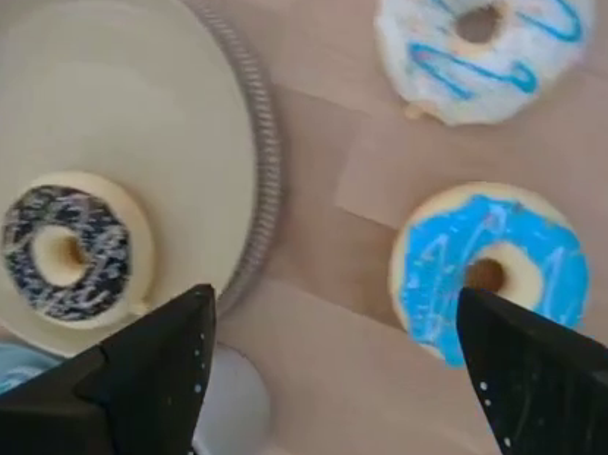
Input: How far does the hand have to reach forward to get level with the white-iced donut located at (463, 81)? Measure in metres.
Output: 0.104m or so.
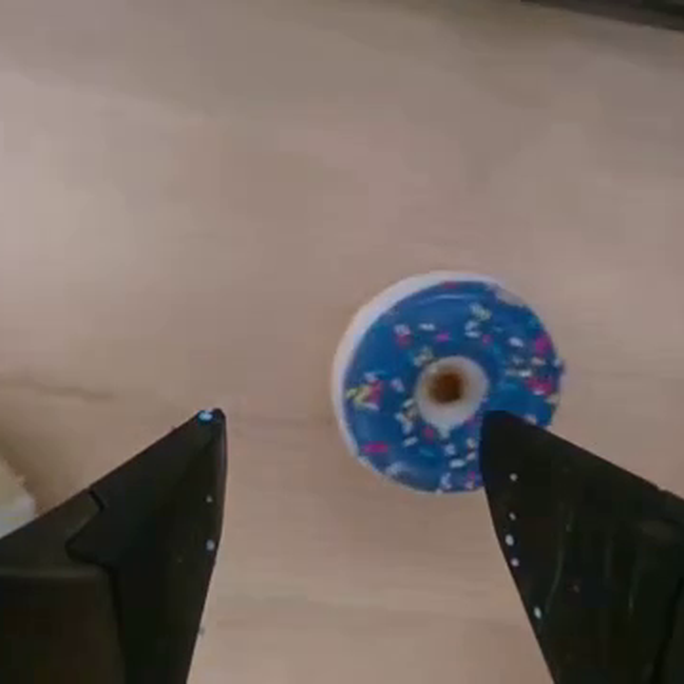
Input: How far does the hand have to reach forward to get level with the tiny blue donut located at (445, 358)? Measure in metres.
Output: 0.023m or so.
